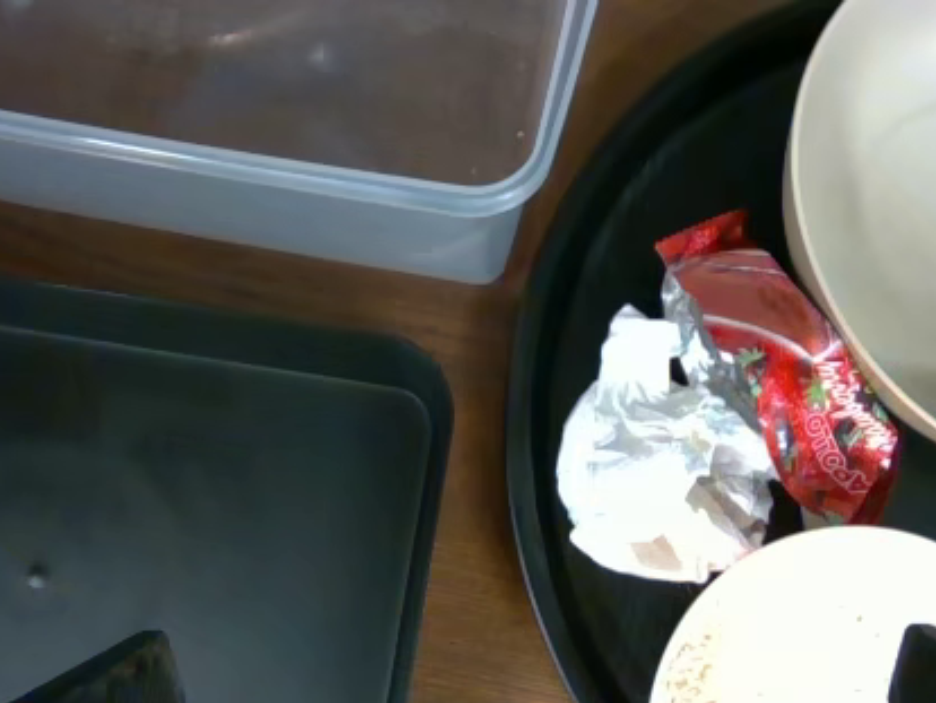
Test: the white napkin at pixel [663, 466] width greater than 1 in? Write 1 for yes and 0 for no.
=> 1
Find the distance between the red wrapper at pixel [828, 428] and the camera.
=> About 9.5 in
wondering how long the white napkin at pixel [663, 466] is
=> About 3.8 in
